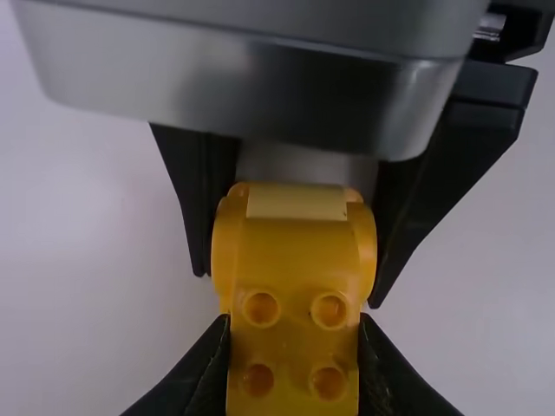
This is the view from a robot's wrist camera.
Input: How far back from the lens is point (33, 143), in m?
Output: The depth is 0.147 metres.
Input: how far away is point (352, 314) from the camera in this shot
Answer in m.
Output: 0.082 metres from the camera.
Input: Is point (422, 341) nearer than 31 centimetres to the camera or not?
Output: Yes.
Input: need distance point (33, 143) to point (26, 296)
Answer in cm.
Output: Roughly 6.6 centimetres in a straight line.
